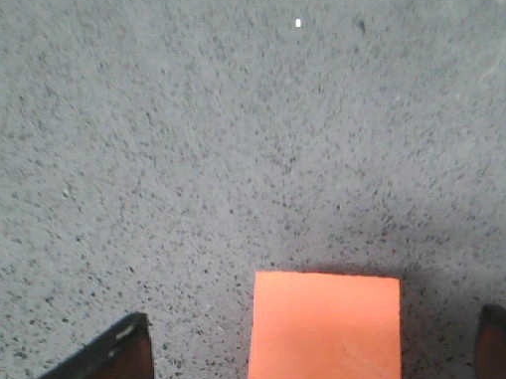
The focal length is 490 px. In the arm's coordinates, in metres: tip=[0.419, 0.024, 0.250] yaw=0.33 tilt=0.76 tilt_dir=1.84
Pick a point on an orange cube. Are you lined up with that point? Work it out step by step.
Orange cube: at (323, 378)
Spot straight below the gripper: (314, 374)
Error right in the image ≈ 0.004 m
Error up in the image ≈ -0.001 m
Image right, in the arm's axes = (cos(yaw), sin(yaw)) = (cos(0.33), sin(0.33)) = (0.946, 0.324)
Image up, in the arm's axes = (-sin(yaw), cos(yaw)) = (-0.324, 0.946)
Move = error right × image right + error up × image up = 0.004 × (0.946, 0.324) + (-0.001) × (-0.324, 0.946) = (0.004, 0.000) m
Target = tip + move = (0.419, 0.024) + (0.004, 0.000) = (0.423, 0.024) m
Length of the move = √(0.004² + 0.000²) = 0.004 m
Lined up (within 0.02 m)? 0.004 < 0.02, so yes
